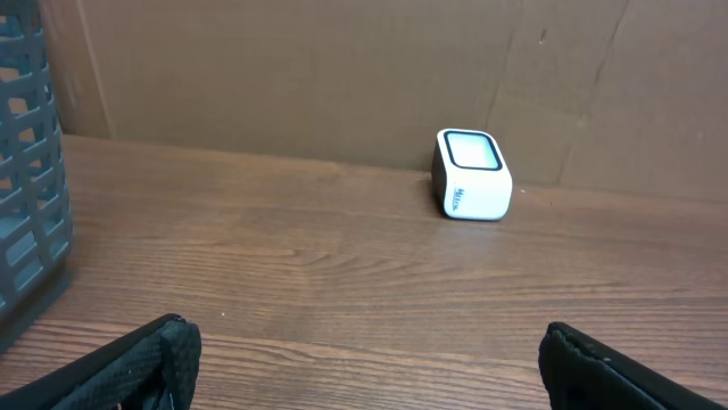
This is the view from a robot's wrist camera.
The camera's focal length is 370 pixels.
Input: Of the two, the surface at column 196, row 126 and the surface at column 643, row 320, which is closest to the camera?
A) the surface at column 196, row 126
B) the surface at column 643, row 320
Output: B) the surface at column 643, row 320
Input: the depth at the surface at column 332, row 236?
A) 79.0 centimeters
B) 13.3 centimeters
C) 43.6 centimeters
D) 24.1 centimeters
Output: C) 43.6 centimeters
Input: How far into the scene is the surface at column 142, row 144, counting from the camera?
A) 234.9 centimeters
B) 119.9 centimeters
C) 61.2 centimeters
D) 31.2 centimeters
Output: C) 61.2 centimeters
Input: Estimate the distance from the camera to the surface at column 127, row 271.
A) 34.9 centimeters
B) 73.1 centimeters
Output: A) 34.9 centimeters
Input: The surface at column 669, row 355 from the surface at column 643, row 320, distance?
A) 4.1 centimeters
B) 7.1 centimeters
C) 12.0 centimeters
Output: A) 4.1 centimeters
